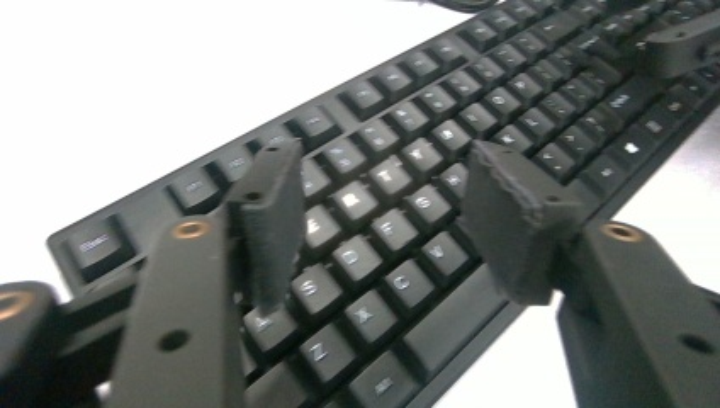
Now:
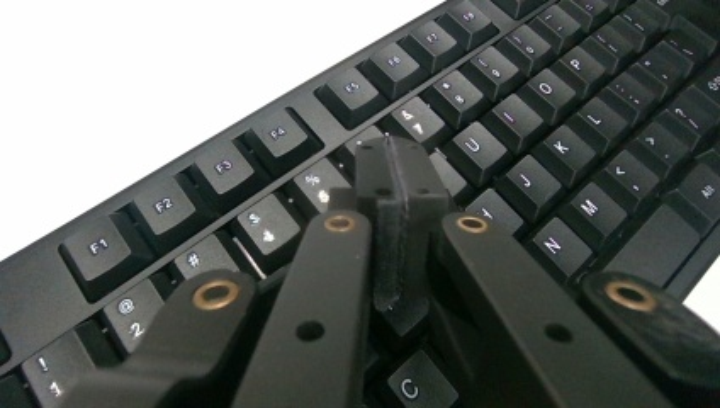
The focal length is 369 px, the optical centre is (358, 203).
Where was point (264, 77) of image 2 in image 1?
[295, 87]
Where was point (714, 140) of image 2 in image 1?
[614, 140]
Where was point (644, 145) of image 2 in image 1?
[563, 140]
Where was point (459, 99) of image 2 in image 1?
[437, 104]
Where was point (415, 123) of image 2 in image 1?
[407, 118]
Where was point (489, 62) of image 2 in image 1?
[460, 80]
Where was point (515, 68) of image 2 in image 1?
[477, 86]
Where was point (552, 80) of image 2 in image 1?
[503, 95]
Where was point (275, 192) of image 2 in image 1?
[312, 158]
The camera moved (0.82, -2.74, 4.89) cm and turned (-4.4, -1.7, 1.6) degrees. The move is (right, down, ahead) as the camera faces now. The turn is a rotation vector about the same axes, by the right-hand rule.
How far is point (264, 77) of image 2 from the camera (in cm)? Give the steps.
Match in image 1: (295, 87)
Lens distortion: small
Corrected for the turn = (295, 87) rotated by (4.4, 1.7, -1.6) degrees = (301, 57)
Parallax in x = 301 - 264 = 37 px
Pixels from centre = 301 - 358 = -57 px
Depth = (focal length * move right - pixels from centre * move ahead) / parallax = (369 * 0.82 - (-57) * 4.89) / 37 = (302.58 - (-278.73)) / 37 = 581.31 / 37 = 15.7 cm
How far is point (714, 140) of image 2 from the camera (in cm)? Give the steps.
Match in image 1: (614, 140)
Lens distortion: small
Corrected for the turn = (614, 140) rotated by (4.4, 1.7, -1.6) degrees = (633, 101)
Parallax in x = 633 - 714 = -81 px
Pixels from centre = 633 - 358 = 275 px
Depth = (focal length * move right - pixels from centre * move ahead) / parallax = (369 * 0.82 - 275 * 4.89) / (-81) = (302.58 - 1344.75) / (-81) = -1042.17 / (-81) = 12.9 cm
